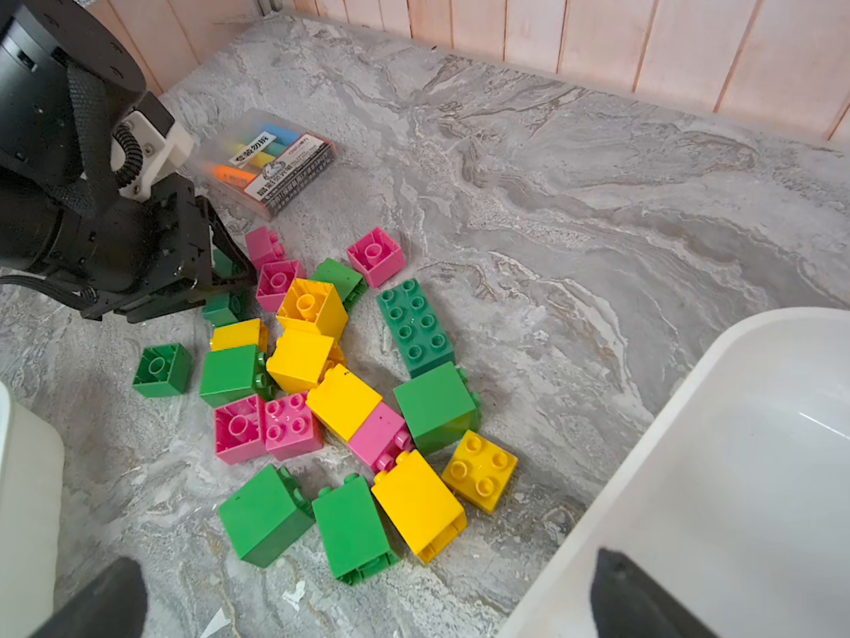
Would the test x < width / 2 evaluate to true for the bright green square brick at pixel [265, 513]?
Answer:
yes
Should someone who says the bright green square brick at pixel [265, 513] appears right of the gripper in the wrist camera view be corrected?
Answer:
yes
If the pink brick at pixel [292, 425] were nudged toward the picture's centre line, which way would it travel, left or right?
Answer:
right
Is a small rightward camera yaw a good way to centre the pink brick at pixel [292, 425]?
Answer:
no
